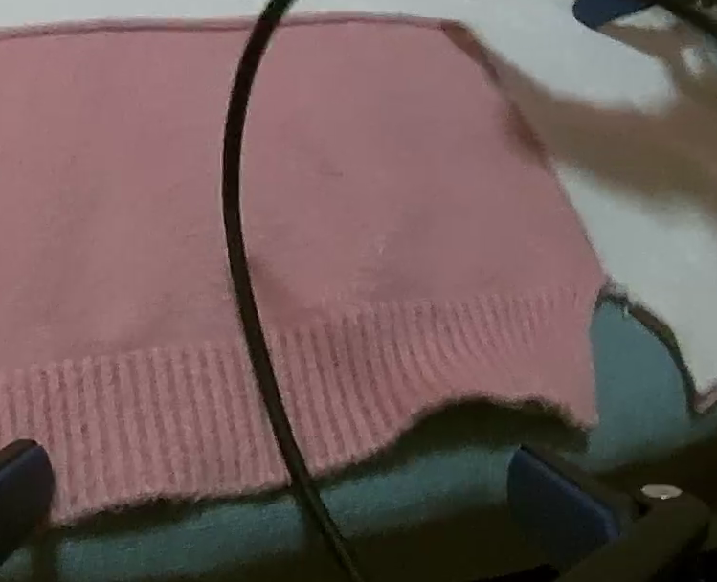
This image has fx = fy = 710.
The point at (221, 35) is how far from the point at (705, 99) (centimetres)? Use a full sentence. Taking depth into account, the point at (705, 99) and the point at (221, 35) are 21.5 centimetres apart.
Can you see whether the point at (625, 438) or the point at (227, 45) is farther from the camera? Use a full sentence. Between the point at (625, 438) and the point at (227, 45), the more distant from the lens is the point at (227, 45).
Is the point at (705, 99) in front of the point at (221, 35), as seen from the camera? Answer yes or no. No.
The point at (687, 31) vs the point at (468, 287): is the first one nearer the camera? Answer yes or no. No.
